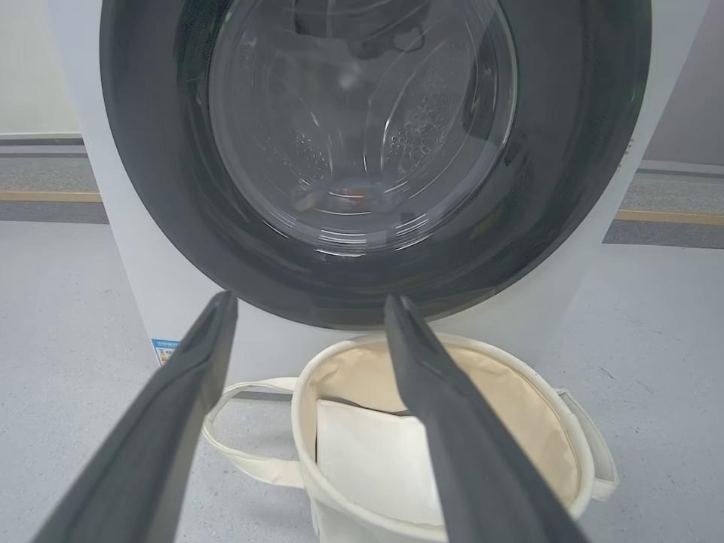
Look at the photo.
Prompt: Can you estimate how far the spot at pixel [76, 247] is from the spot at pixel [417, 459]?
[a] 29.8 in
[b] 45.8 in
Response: b

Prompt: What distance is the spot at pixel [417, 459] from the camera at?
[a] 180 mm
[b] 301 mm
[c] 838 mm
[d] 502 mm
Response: d

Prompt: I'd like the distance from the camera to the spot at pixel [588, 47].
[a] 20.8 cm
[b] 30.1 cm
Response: b

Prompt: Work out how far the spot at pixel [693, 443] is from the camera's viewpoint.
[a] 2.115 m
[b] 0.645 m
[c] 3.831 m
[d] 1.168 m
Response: b

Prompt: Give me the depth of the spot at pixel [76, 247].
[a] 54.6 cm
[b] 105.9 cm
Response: b

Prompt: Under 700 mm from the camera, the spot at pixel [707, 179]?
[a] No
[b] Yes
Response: a

